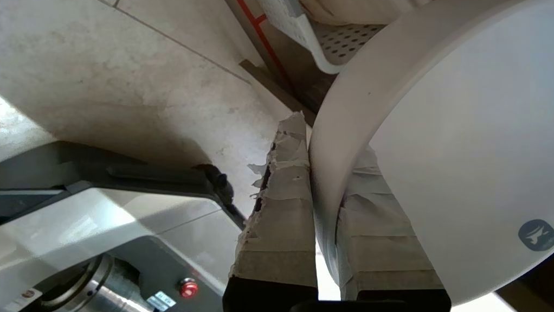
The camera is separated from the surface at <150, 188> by 45.9 centimeters.
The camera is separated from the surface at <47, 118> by 58.7 centimeters.
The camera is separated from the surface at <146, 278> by 51.4 centimeters.
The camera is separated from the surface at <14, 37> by 52.1 centimeters.
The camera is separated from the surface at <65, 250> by 43.7 centimeters.
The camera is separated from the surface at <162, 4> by 57.7 centimeters.
